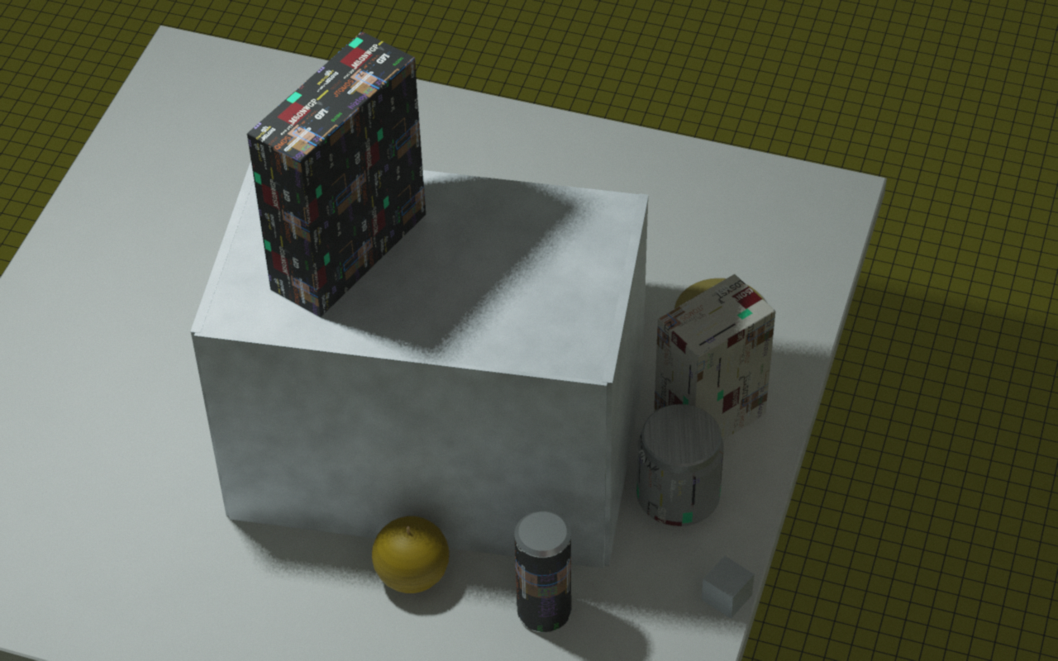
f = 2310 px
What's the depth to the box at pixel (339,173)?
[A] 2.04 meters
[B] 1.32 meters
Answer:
[A]
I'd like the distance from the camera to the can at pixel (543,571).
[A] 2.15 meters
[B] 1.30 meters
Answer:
[A]
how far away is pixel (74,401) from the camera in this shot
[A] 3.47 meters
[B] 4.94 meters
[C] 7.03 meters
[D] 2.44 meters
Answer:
[D]
